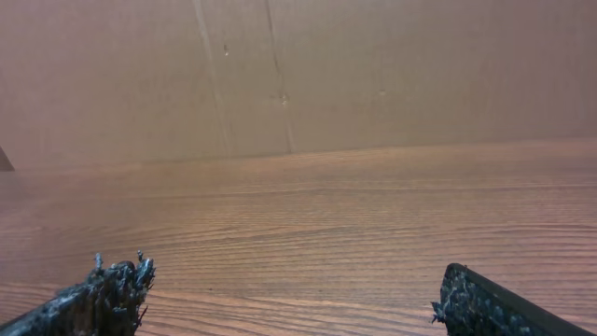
[request] Along the viewing direction, how far away is the spot at pixel column 151, row 180?
[reply] Approximately 25.2 inches.
[request] Quick sanity check: the spot at pixel column 273, row 109 more than 40 inches out from the camera? True or false?
[reply] False.
[request] How big is the depth gap between the spot at pixel column 104, row 132 and the spot at pixel column 531, row 102?
[reply] 8.4 inches, approximately.
[request] Measure how much further back the spot at pixel column 119, row 52 is relative to the spot at pixel column 545, row 172.
[reply] About 7.8 inches further away.
[request] Find the distance between the spot at pixel column 151, row 180 and the spot at pixel column 119, row 52.
[reply] Just about 11.1 inches.
[request] What's the camera's distance to the spot at pixel column 348, row 57?
[reply] About 21.8 inches from the camera.
